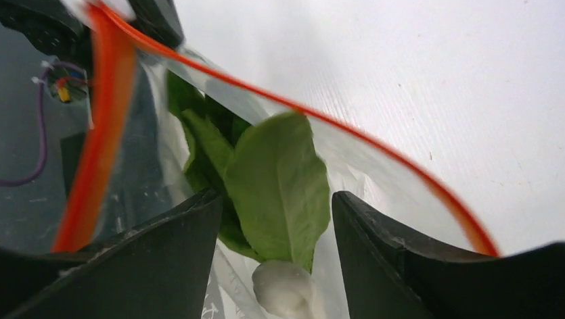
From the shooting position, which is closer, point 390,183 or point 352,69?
point 390,183

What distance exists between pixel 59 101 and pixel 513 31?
59.3 cm

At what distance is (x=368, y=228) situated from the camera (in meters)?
0.09

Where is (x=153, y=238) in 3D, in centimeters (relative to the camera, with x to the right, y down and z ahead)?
(-3.6, 2.2, 8.1)

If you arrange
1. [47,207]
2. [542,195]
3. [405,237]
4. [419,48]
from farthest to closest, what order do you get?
[47,207] → [419,48] → [542,195] → [405,237]

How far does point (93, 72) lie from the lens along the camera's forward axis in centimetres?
40.2

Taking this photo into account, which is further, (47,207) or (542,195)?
(47,207)

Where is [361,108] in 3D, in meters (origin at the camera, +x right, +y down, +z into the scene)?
(0.093, -0.060, 0.343)

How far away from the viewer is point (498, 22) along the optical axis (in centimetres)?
33.9

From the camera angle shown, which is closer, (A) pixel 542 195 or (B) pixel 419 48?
(A) pixel 542 195

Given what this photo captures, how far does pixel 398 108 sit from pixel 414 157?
0.06 meters

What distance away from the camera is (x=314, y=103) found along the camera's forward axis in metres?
0.35

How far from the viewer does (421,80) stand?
33.9cm

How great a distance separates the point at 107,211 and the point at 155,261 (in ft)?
1.14

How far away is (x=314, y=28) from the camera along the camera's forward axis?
37.4 cm

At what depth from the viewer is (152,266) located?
0.07 m

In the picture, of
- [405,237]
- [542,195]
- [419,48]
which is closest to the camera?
[405,237]

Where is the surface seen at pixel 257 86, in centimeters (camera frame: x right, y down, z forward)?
(-3.2, -9.3, 37.1)

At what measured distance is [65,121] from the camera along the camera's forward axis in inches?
15.77

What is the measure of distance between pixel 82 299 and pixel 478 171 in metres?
0.35

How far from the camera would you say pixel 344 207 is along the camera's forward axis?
0.408 ft

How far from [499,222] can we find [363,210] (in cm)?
27.1

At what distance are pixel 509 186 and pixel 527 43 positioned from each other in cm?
16.8
